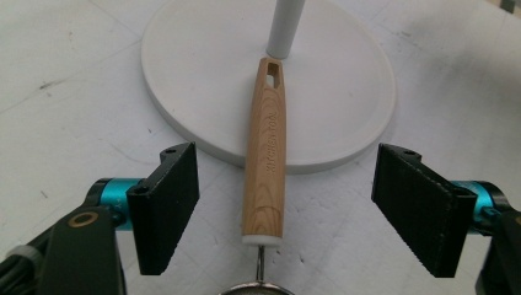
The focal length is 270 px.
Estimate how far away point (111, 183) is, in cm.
7.7
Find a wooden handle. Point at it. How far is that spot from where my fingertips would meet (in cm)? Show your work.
Where the fingertips would meet: at (284, 162), depth ≈ 11.2 cm
Wooden handle: at (263, 205), depth ≈ 13.2 cm
Forward = object depth - fingertip depth = 13.2 - 11.2 = 2.0 cm
Right of the fingertips ≈ -0.9 cm
Down from the fingertips ≈ 2.3 cm
Distance = √(forward² + right² + down²) = √(2.0² + (-0.9)² + 2.3²) = 3.2 cm
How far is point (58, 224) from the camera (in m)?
0.061
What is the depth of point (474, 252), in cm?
17.1
